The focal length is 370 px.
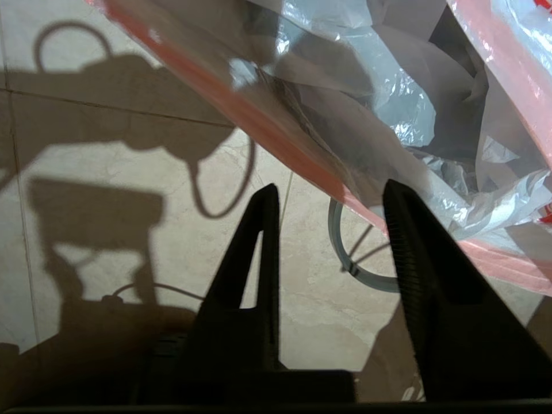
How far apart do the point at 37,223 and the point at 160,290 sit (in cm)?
17.0

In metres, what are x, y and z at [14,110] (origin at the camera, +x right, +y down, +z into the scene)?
(-0.274, -0.102, 0.409)

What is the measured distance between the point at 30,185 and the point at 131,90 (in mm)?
166

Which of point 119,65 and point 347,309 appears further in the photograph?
point 347,309

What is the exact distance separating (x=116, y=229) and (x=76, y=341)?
19.9 cm

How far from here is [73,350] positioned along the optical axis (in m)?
0.553

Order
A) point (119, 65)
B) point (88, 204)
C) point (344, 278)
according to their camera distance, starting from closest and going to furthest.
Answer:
point (119, 65)
point (88, 204)
point (344, 278)

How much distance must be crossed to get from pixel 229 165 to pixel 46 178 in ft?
0.679

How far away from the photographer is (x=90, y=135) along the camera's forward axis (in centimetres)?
42.6

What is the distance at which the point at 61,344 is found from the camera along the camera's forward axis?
54.6 cm

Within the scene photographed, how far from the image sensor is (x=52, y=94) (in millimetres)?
405

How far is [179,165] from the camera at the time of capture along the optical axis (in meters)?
0.451

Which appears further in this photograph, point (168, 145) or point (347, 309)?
point (347, 309)

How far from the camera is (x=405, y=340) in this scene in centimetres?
63.0

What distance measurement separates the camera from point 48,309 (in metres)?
0.520

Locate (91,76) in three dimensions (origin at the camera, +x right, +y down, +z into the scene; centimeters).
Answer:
(-19.1, -13.5, 40.0)

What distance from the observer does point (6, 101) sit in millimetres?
404

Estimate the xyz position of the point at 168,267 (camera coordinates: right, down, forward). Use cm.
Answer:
(-14.5, 8.2, 51.1)

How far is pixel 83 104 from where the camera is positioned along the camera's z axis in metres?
0.412

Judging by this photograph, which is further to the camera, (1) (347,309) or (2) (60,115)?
(1) (347,309)

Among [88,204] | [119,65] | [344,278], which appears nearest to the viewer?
[119,65]

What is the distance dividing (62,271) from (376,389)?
0.557 meters

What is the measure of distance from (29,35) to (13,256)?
26.5cm
